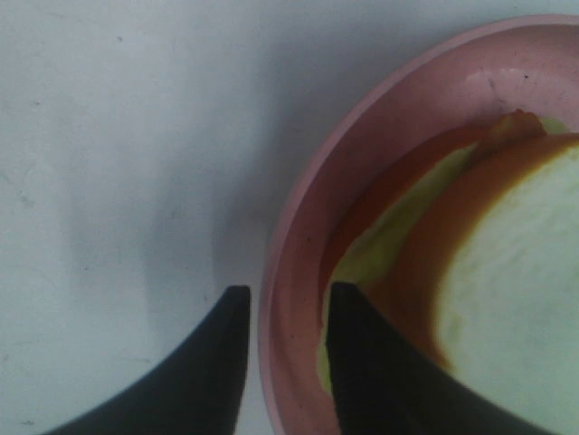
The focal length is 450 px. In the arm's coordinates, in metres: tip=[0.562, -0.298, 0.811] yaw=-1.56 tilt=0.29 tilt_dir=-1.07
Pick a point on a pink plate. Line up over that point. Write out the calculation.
Pink plate: at (298, 273)
Going straight down, the gripper lands at: (267, 280)
Gap right in the picture: about 0.015 m
Gap up in the picture: about -0.004 m
Picture right, in the arm's axes = (cos(yaw), sin(yaw)) = (cos(-1.56), sin(-1.56)) = (0.011, -1.000)
Picture up, in the arm's axes = (-sin(yaw), cos(yaw)) = (1.000, 0.011)
Move = gap right * picture right + gap up * picture up = 0.015 * (0.011, -1.000) + (-0.004) * (1.000, 0.011) = (-0.004, -0.015) m
New position = tip + move = (0.562, -0.298) + (-0.004, -0.015) = (0.558, -0.313) m
Distance to move = sqrt((-0.004)^2 + (-0.015)^2) = 0.016 m
Lined up already (within 0.02 m)? 0.016 < 0.02, so yes
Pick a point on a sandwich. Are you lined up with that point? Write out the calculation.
Sandwich: at (507, 273)
Going straight down, the gripper lands at: (267, 280)
Gap right in the picture: about 0.070 m
Gap up in the picture: about 0.005 m
Picture right, in the arm's axes = (cos(yaw), sin(yaw)) = (cos(-1.56), sin(-1.56)) = (0.011, -1.000)
Picture up, in the arm's axes = (-sin(yaw), cos(yaw)) = (1.000, 0.011)
Move = gap right * picture right + gap up * picture up = 0.070 * (0.011, -1.000) + 0.005 * (1.000, 0.011) = (0.006, -0.070) m
New position = tip + move = (0.562, -0.298) + (0.006, -0.070) = (0.568, -0.368) m
Distance to move = sqrt(0.006^2 + (-0.070)^2) = 0.070 m
Lined up (within 0.02 m)? 0.070 >= 0.02, so no
